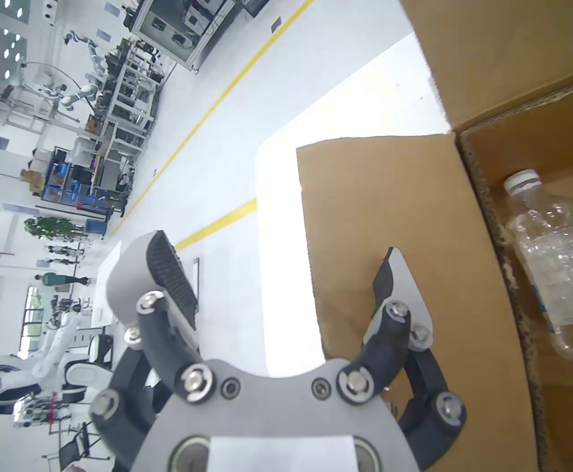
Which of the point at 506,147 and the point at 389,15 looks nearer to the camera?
the point at 506,147

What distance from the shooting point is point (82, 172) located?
13.823 feet

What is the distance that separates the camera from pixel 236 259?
1.568 meters

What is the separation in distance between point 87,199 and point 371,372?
238.57 inches

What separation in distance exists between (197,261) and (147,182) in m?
2.433

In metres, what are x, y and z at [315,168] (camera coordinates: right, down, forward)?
(0.025, -0.048, 0.148)

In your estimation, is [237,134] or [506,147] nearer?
[506,147]

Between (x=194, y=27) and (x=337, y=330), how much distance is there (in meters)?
3.714

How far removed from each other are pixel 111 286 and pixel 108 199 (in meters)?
5.562

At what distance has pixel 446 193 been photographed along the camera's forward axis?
0.139m

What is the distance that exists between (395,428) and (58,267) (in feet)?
23.154

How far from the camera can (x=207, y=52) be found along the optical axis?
2753mm

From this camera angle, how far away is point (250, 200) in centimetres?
158.9

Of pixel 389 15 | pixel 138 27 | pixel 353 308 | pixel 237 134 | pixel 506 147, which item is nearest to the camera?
pixel 353 308

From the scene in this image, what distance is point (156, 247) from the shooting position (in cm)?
9.6

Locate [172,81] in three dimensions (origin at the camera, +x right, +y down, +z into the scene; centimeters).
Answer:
(-190.0, -280.2, 365.7)

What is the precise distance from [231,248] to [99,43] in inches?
198.66

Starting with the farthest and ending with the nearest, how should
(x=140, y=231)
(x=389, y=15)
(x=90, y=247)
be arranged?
1. (x=90, y=247)
2. (x=140, y=231)
3. (x=389, y=15)

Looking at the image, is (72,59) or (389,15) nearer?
(389,15)

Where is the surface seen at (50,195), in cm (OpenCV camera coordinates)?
(-482.9, -92.0, 419.3)

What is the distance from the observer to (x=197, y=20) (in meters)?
2.395

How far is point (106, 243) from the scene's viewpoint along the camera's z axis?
4.732 m

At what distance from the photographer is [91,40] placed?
11.186ft
